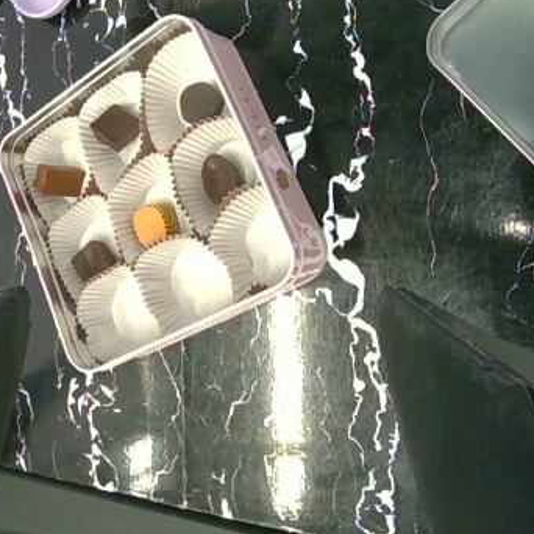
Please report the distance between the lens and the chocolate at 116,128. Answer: 43.6 centimeters
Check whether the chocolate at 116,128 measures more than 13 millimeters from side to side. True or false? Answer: True
